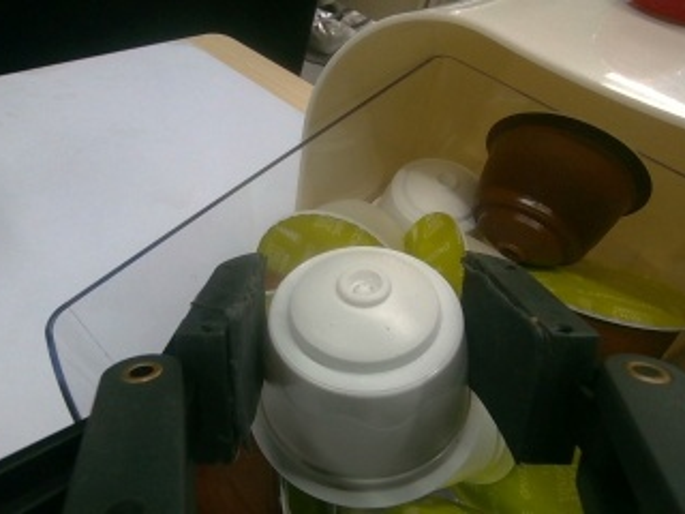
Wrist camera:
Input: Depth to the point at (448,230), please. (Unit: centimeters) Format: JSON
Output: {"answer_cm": 14.1}
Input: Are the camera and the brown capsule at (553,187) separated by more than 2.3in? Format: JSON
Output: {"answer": true}
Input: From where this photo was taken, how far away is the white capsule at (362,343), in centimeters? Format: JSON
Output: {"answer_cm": 8.2}
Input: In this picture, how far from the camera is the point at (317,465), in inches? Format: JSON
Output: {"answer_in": 3.4}
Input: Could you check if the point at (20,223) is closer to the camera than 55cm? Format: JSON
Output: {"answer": true}
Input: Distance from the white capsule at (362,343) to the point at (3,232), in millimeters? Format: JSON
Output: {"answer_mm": 306}
